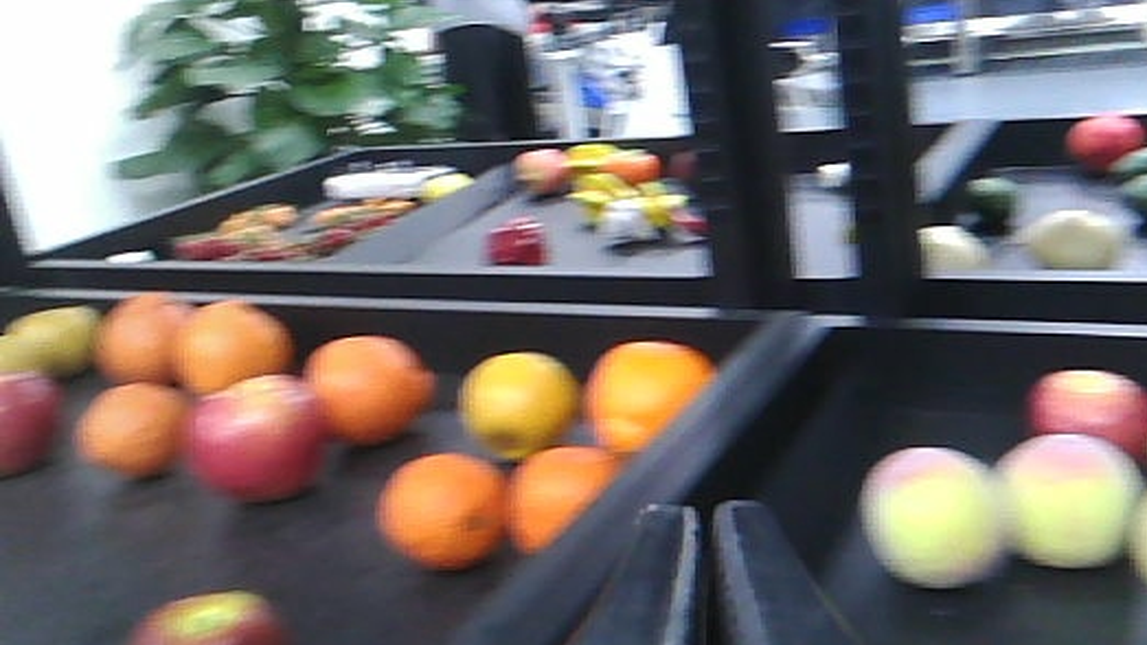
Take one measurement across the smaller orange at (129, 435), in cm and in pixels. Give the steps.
Real size ≈ 7.5 cm
Endpoints: (123, 473), (138, 382)
Size in pixels = sqrt((138 - 123)^2 + (473 - 382)^2) = 92 px
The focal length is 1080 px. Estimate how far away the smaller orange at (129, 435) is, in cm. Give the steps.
Depth = focal length * real size / size in pixels = 1080 * 7.5 / 92 = 88.0 cm
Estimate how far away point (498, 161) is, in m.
1.910
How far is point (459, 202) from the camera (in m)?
1.680
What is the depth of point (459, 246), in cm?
153.9
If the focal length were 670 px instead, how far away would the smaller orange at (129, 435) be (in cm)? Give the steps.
Depth = focal length * real size / size in pixels = 670 * 7.5 / 92 = 54.6 cm
